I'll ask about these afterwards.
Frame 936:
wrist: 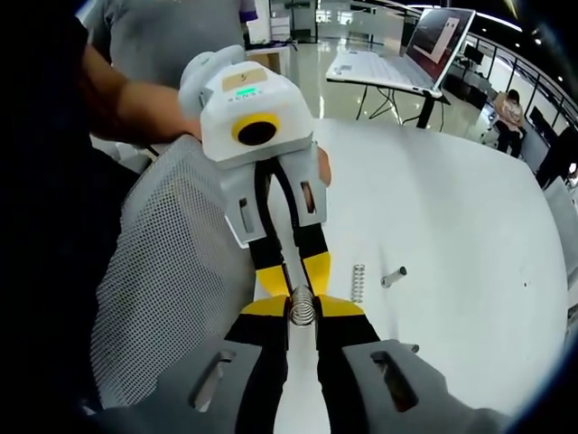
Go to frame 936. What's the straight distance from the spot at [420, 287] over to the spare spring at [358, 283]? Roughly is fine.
0.10 metres

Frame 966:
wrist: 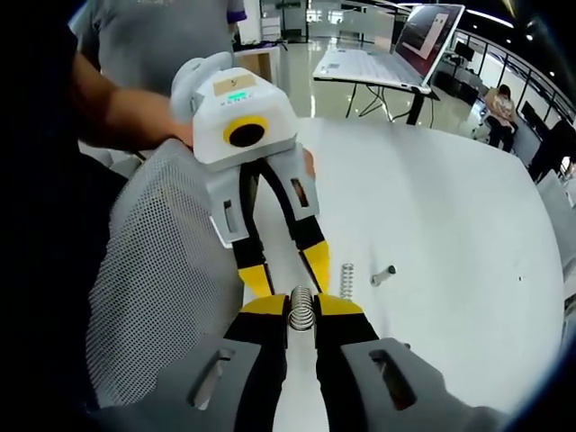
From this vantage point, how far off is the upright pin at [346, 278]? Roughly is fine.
0.24 metres

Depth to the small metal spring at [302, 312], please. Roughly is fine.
0.10 metres

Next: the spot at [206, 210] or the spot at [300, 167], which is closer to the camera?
the spot at [300, 167]

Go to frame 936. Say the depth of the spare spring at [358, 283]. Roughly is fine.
0.23 metres

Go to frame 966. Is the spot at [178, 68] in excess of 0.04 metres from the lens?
yes

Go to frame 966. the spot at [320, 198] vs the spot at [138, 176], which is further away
the spot at [320, 198]

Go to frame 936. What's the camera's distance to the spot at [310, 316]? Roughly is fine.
0.10 metres

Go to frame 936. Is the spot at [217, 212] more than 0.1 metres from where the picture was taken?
yes

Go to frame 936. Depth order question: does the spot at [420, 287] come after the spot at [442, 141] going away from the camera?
no

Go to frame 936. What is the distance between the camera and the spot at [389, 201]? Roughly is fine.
0.30 metres

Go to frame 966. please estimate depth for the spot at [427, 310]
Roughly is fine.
0.20 metres

